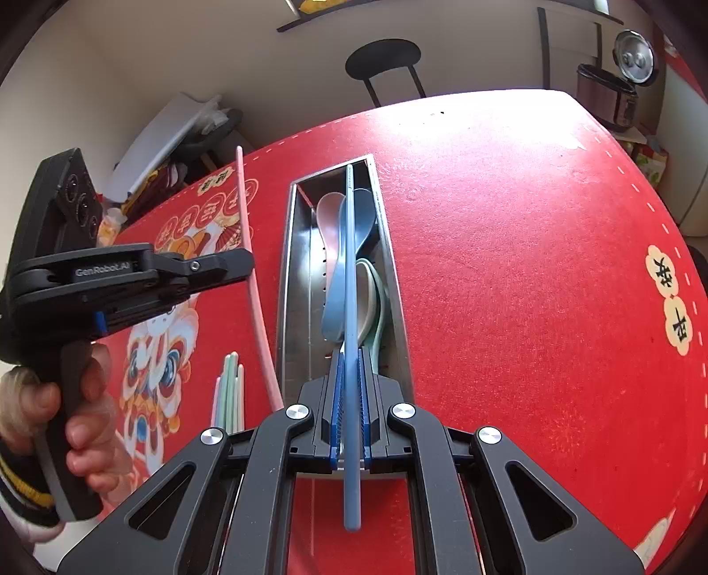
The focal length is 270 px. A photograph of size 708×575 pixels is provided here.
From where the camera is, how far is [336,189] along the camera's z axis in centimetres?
28.7

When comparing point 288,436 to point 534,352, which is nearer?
point 288,436

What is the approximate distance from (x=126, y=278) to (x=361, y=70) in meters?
0.866

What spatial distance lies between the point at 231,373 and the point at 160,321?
196 millimetres

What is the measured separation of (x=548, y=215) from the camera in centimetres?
20.2

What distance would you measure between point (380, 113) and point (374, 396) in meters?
0.436

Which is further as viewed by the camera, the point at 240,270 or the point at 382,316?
the point at 382,316

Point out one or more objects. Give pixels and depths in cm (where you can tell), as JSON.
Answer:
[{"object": "blue chopstick", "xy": [351, 266]}, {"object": "black stool", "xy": [383, 58]}, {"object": "pale green spoon", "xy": [380, 304], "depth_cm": 20.0}, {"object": "red table mat", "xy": [509, 230], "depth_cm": 21.2}]

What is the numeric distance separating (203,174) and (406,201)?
1.032 meters

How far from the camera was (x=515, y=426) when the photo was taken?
0.147m

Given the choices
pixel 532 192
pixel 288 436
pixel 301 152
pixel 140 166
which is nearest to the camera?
pixel 288 436

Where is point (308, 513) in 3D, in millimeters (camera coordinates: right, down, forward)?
(-32, 175, 165)

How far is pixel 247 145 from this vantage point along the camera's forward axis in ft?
3.489

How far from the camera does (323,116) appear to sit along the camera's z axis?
1005mm

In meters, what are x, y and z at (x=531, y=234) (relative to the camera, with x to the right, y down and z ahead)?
(0.163, -0.053, 0.202)

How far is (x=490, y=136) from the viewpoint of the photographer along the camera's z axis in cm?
27.1

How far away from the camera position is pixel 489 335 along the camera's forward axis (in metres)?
0.183

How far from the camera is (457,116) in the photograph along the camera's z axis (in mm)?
309
